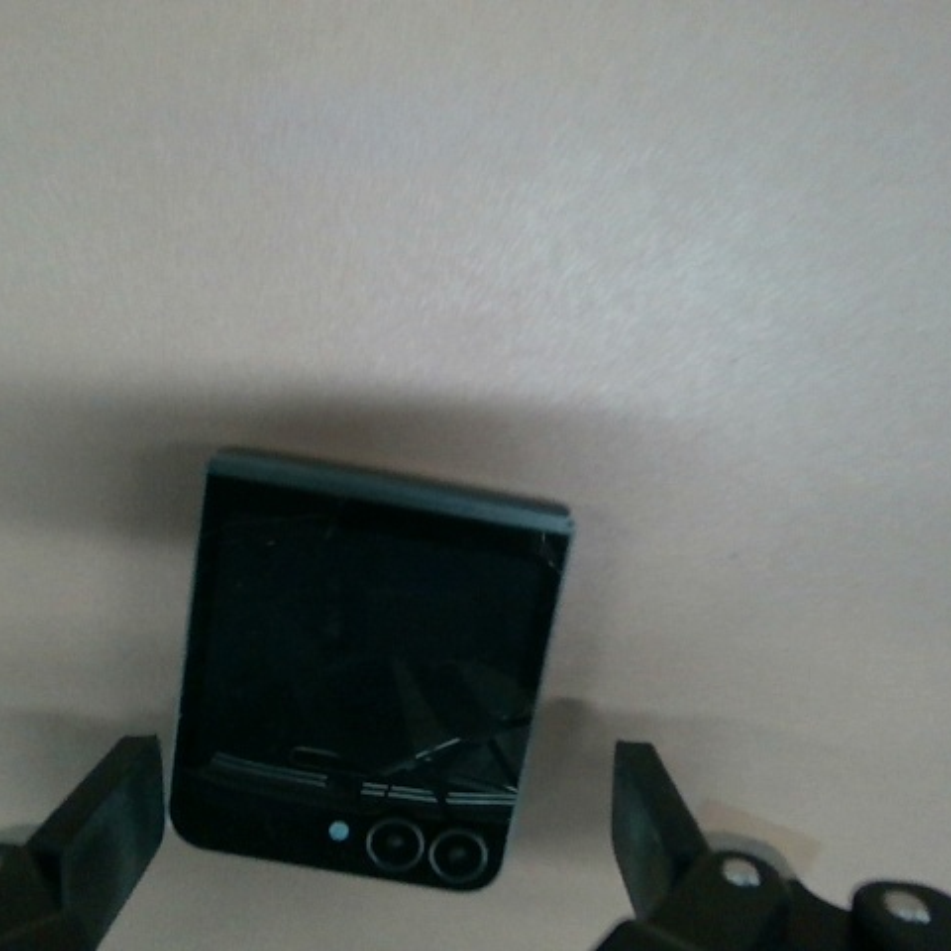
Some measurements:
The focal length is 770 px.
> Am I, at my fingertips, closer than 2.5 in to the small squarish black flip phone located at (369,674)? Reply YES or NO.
YES
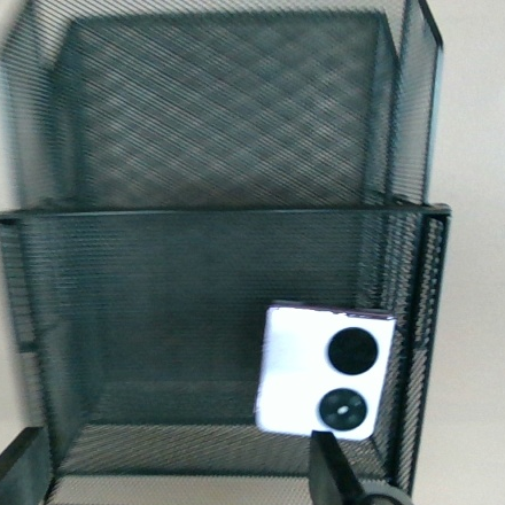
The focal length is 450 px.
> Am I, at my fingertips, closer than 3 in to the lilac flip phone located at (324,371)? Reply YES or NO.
NO
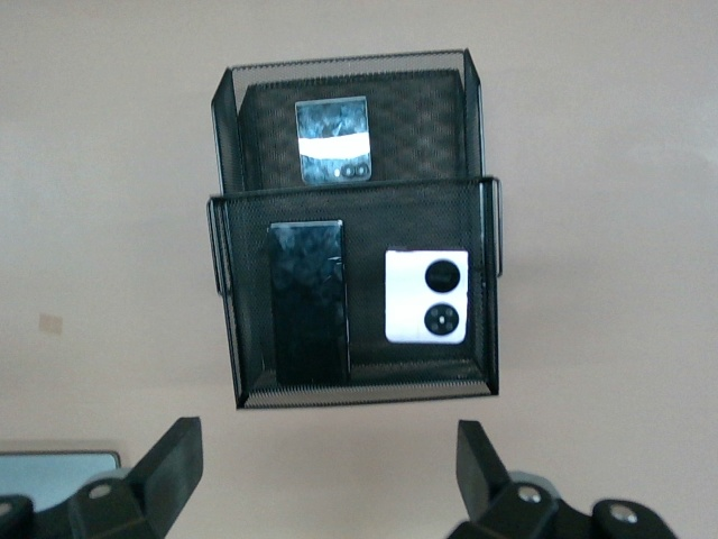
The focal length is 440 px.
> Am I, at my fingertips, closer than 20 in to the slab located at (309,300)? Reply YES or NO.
YES
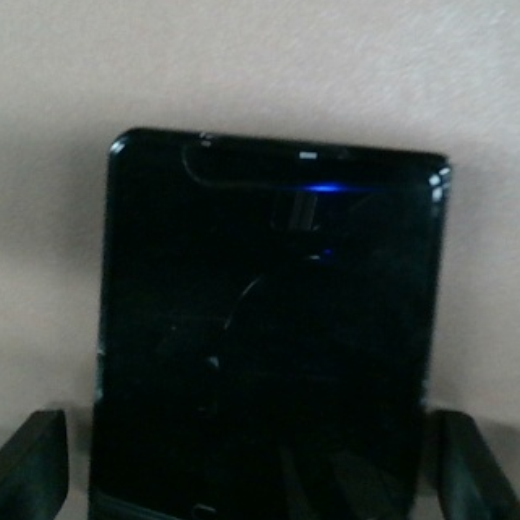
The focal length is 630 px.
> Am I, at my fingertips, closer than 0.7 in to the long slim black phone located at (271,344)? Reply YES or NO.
NO
